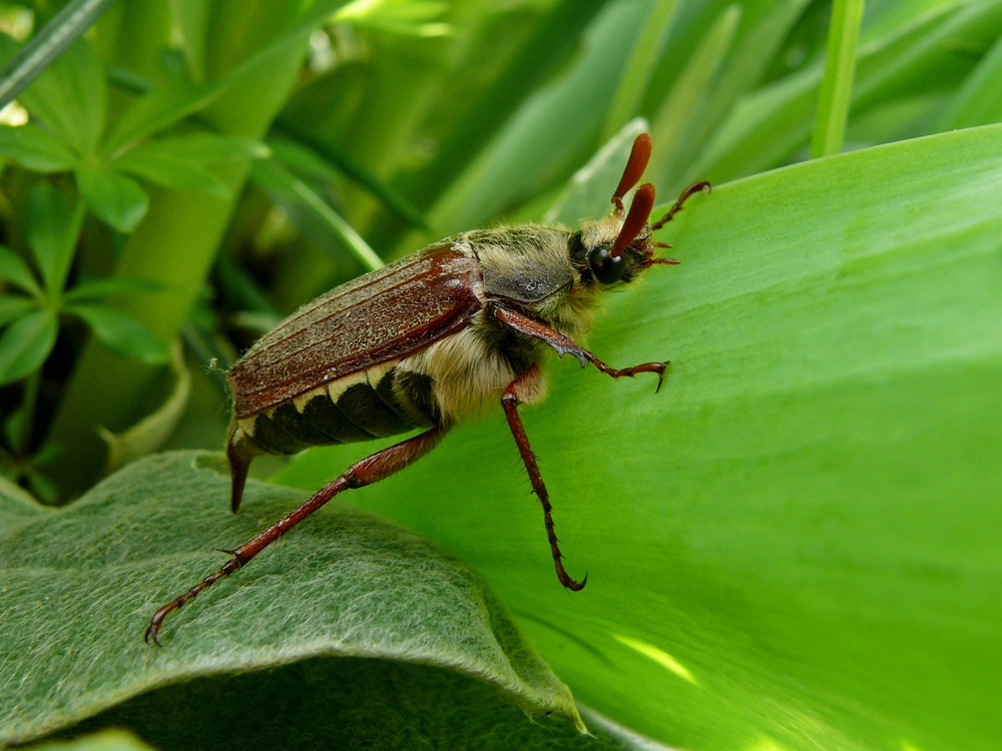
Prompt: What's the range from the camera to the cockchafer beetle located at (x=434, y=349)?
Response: Around 68 mm

